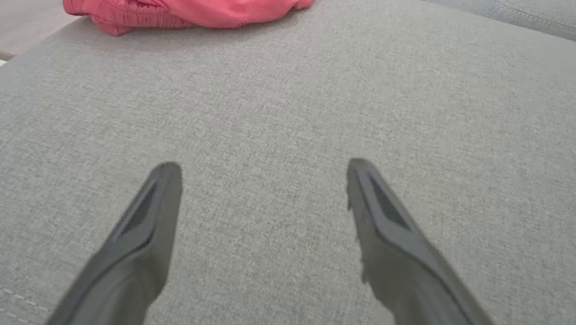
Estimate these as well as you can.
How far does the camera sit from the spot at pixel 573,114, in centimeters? 32.0cm
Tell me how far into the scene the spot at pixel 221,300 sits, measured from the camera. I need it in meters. 0.192m
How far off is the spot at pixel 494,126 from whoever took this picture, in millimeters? 293mm
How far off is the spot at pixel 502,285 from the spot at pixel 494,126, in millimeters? 121mm
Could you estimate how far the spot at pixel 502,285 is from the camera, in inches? 8.3in
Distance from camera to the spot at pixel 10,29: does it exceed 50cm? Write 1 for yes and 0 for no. 1
